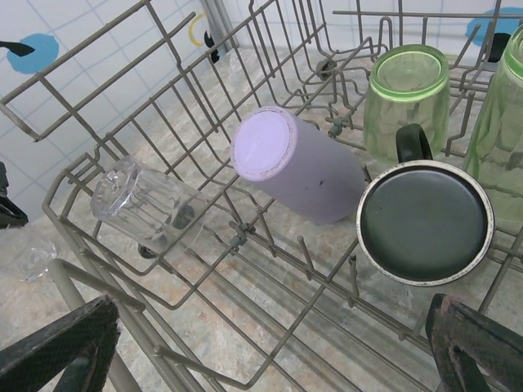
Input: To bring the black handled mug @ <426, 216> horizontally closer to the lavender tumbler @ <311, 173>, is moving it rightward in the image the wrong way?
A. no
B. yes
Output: B. yes
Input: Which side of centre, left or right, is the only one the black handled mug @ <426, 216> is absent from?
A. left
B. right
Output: A. left
